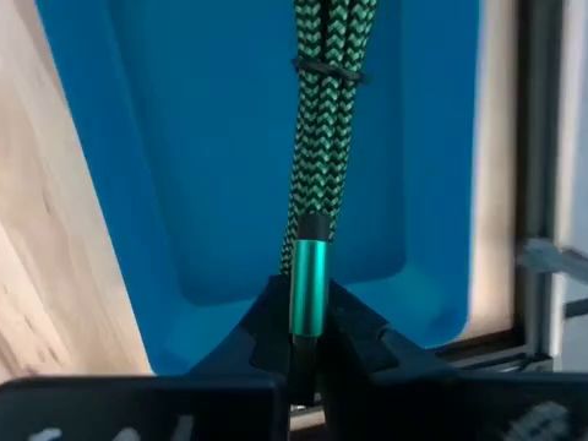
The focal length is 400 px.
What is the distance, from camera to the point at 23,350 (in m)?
0.288

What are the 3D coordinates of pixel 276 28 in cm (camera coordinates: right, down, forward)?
(-1.1, -11.3, 23.4)

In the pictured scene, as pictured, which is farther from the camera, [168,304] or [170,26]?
[168,304]

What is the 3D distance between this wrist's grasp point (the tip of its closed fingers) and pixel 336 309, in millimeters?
26

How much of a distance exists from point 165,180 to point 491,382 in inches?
9.66

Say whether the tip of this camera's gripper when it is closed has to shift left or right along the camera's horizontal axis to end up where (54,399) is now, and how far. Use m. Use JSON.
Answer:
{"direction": "left", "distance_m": 0.024}

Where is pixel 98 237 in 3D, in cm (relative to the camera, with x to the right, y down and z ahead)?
(-13.4, 1.1, 26.3)

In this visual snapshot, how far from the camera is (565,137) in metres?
0.271

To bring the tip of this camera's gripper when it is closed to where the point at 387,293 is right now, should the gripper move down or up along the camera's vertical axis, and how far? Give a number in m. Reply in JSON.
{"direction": "down", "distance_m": 0.034}

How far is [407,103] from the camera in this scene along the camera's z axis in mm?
254

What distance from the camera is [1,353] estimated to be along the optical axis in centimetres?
28.6

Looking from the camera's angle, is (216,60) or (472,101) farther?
(216,60)

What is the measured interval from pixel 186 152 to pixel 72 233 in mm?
97

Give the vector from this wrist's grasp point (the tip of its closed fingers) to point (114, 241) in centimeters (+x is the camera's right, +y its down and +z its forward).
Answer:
(-9.5, -0.8, 8.9)

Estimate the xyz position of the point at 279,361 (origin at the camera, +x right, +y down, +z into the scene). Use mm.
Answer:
(-2, 22, 62)

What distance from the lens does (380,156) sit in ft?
0.893

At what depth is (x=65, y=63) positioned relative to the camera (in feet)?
0.563

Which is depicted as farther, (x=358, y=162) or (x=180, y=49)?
(x=358, y=162)

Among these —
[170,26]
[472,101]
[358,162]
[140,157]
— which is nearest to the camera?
[472,101]

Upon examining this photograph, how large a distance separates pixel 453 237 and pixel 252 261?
0.134 meters

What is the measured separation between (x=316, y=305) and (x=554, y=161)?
265 millimetres

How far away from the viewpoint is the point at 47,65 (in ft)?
0.722

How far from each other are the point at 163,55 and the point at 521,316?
13.10 inches

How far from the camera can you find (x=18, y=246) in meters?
0.257

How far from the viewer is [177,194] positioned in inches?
10.29

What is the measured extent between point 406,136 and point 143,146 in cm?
16.9

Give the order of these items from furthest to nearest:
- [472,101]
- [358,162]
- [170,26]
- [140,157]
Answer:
[358,162] → [140,157] → [170,26] → [472,101]
